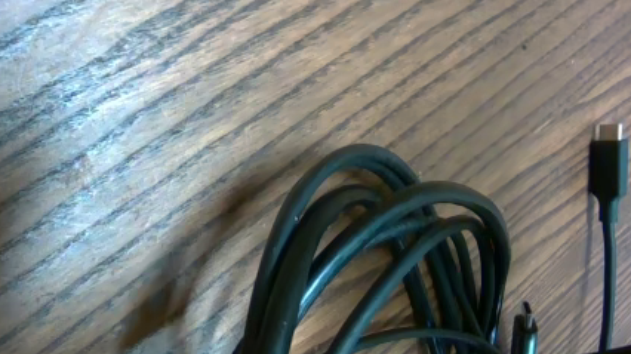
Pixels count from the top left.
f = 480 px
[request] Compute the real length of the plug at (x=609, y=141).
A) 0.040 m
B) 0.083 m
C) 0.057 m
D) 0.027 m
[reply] A
